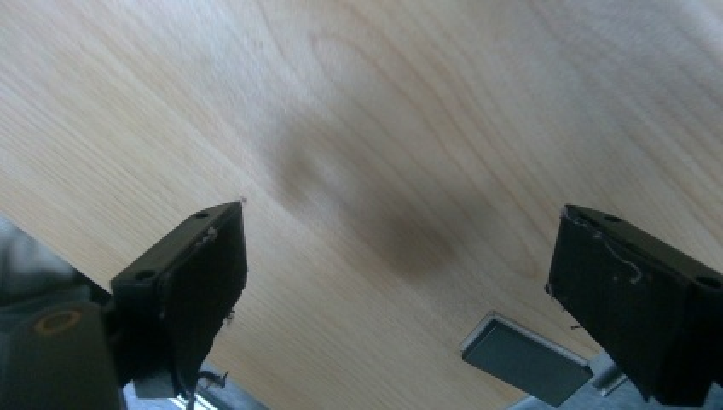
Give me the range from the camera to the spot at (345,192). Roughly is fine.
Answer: Looks like 12 centimetres.
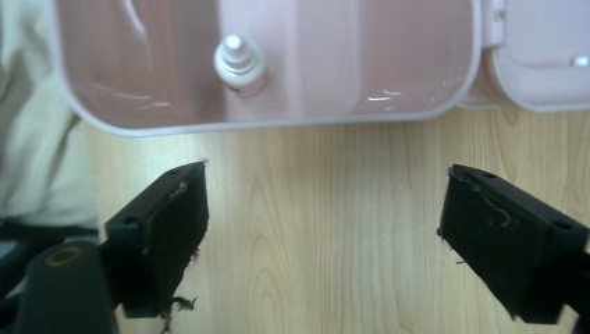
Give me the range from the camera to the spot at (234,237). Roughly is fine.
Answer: Looks like 25 centimetres.
